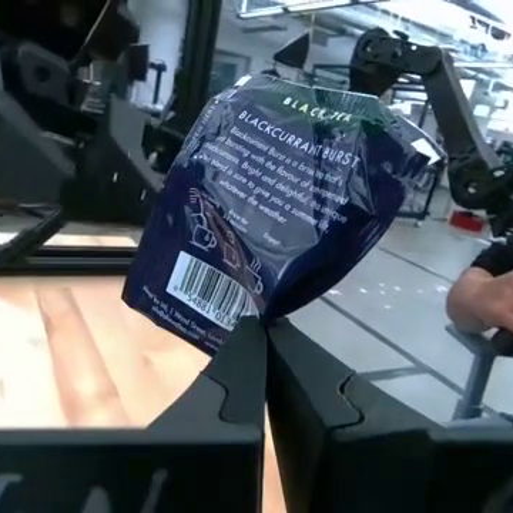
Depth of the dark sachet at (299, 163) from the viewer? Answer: 10.5 cm
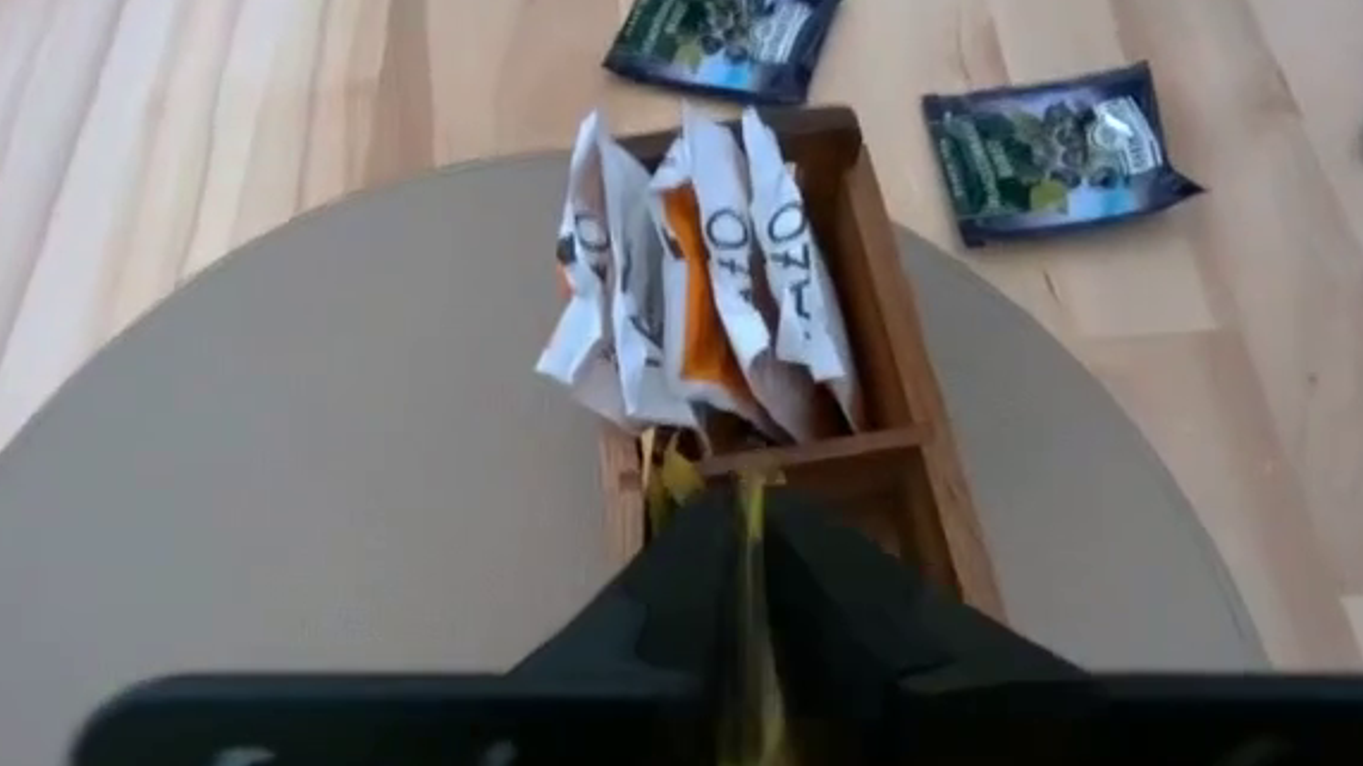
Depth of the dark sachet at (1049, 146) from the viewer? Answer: 25.2 cm
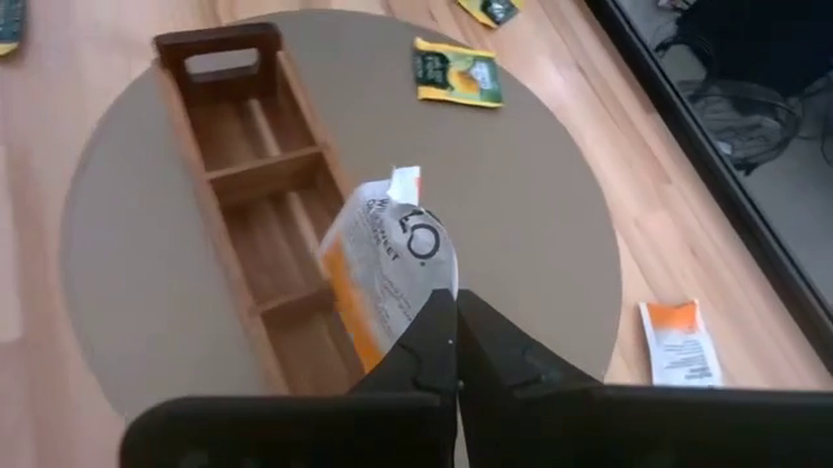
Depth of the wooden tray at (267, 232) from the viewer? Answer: 26.0 cm
